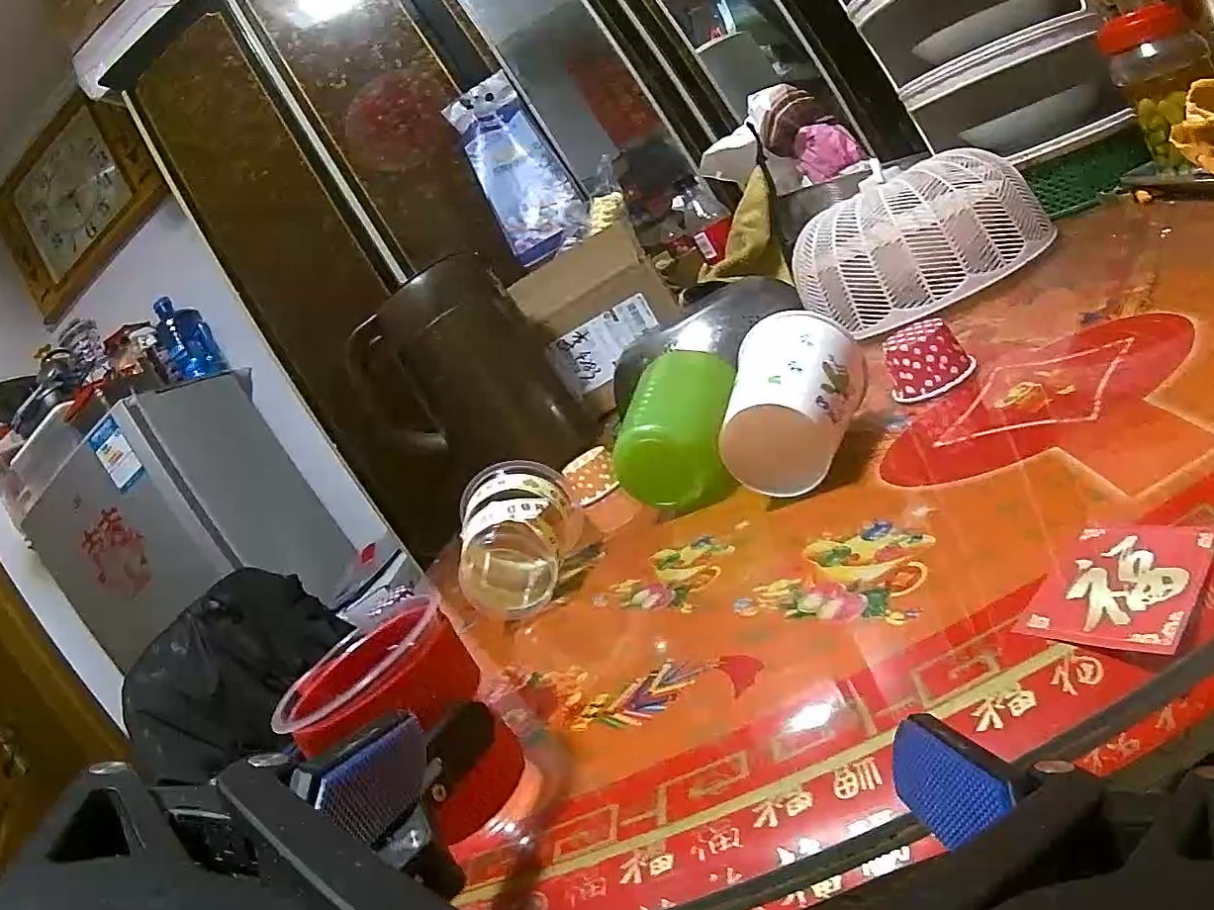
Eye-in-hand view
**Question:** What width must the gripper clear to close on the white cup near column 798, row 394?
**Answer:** 5.6 cm.

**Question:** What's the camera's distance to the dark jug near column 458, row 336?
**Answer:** 72.2 cm.

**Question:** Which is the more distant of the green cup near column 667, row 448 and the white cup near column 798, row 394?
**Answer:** The green cup.

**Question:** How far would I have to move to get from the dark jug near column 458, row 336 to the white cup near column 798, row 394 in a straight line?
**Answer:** 50.5 cm.

